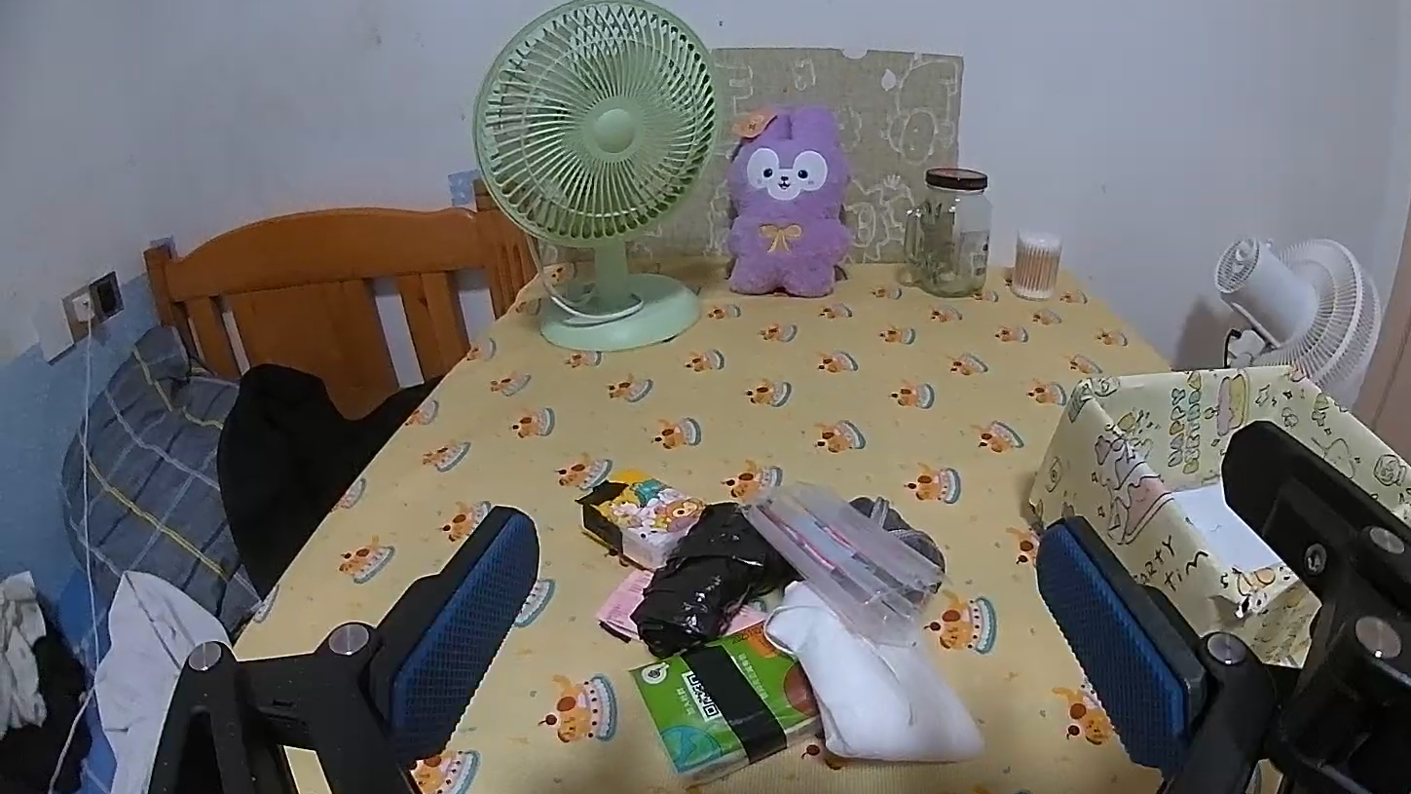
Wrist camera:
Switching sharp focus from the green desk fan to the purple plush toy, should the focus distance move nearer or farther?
Farther

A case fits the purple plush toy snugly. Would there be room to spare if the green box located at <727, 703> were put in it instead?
Yes

